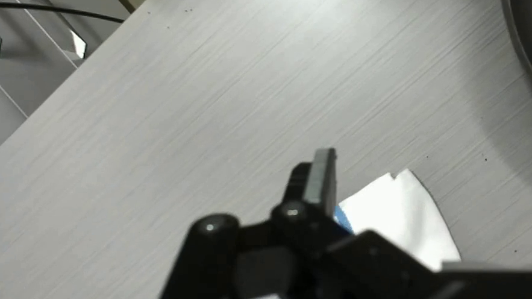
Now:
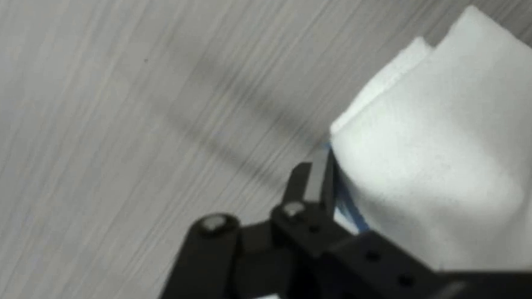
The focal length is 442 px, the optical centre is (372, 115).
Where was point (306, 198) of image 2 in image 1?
on the gripper
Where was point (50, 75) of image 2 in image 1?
[232, 173]
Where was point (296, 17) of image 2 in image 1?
[343, 172]
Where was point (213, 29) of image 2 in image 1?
hidden
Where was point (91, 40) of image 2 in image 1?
[258, 163]
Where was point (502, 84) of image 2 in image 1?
[416, 214]
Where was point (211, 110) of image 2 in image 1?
hidden
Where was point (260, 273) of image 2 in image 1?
on the gripper
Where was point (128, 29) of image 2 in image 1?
[275, 162]
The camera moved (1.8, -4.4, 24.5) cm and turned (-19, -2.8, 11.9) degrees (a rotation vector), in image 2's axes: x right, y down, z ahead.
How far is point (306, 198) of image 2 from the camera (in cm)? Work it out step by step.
Match in image 1: it moves with the camera, so can't triangulate
Depth by eye ~ 12.4 cm
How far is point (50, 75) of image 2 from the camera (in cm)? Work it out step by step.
Match in image 1: (232, 173)
Lens distortion: small
Without the rotation = (232, 173) rotated by (19, 2.8, -11.9) degrees = (255, 52)
Disparity in x = 255 - 50 = 205 px
Pixels from centre = 255 - 372 = -117 px
Depth = (focal length * move right - pixels from centre * move ahead) / disparity = (442 * 1.8 - (-117) * 24.5) / 205 = (795.6 - (-2866.5)) / 205 = 3662.1 / 205 = 17.9 cm
